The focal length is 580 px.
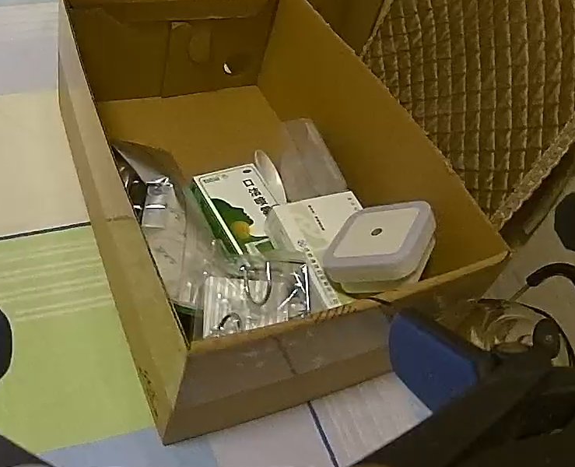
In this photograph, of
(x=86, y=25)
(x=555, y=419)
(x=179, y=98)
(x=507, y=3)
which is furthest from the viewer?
(x=507, y=3)

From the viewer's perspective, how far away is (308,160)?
0.460 metres

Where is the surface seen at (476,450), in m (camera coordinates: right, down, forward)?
(0.027, 0.030, 0.074)

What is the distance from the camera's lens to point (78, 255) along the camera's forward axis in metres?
0.409

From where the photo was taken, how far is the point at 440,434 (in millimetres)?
75

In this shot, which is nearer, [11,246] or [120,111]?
[11,246]

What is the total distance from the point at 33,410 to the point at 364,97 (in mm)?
325

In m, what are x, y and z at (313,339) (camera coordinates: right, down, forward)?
(0.013, 0.053, 0.288)

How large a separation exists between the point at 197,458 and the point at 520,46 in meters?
0.665

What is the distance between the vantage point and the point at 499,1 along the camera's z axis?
739 millimetres

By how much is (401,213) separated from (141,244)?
0.175 metres

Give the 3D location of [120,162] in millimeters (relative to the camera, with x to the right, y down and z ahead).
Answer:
(-115, -49, 388)

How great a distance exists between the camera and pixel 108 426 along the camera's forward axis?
335mm

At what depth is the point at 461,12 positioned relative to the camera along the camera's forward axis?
2.617 feet

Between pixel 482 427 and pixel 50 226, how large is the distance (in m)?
0.400

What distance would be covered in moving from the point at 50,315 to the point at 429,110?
2.251 feet

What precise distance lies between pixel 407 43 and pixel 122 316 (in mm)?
706

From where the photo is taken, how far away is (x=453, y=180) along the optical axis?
37.1 centimetres

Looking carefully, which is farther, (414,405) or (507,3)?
(507,3)

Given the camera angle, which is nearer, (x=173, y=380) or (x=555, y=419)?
(x=555, y=419)

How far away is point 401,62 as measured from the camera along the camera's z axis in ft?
3.002

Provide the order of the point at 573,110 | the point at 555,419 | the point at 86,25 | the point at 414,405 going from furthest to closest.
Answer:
the point at 573,110, the point at 86,25, the point at 414,405, the point at 555,419

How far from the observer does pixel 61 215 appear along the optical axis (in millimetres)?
427
